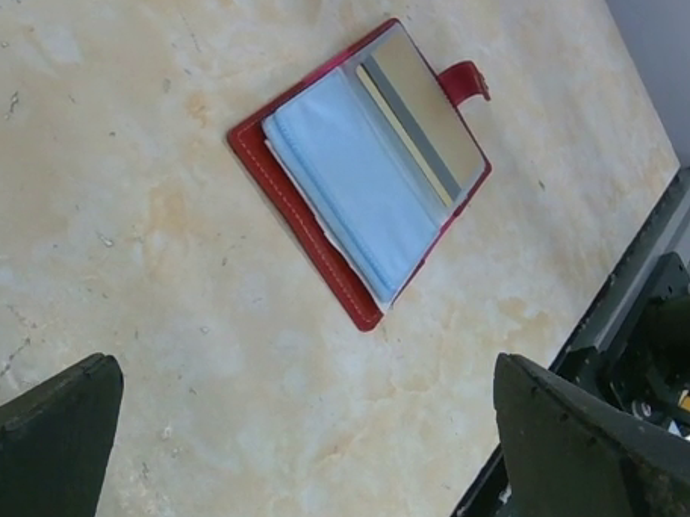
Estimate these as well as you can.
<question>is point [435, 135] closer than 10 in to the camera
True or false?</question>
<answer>False.</answer>
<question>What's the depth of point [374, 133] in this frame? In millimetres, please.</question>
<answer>Point [374, 133] sits about 315 mm away.</answer>
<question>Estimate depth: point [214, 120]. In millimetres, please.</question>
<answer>262 mm from the camera.</answer>
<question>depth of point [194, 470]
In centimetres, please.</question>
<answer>Somewhere near 21.3 cm.</answer>
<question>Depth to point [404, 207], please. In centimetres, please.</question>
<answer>It's roughly 31.6 cm from the lens.</answer>
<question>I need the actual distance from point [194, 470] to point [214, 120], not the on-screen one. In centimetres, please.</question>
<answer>It's about 13.6 cm.</answer>
